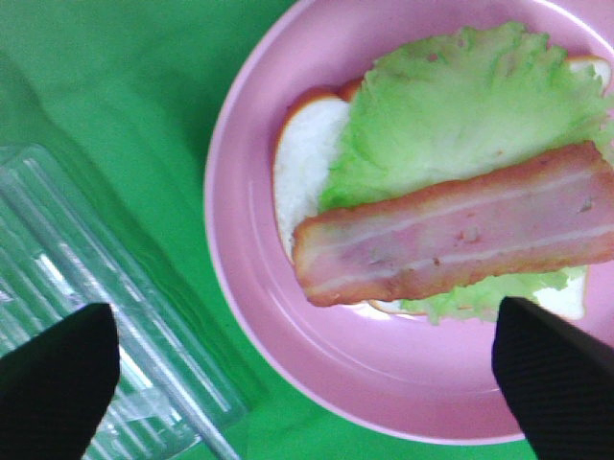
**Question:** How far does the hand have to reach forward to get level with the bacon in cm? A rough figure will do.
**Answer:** 7

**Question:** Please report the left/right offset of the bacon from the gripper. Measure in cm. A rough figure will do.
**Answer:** 6 right

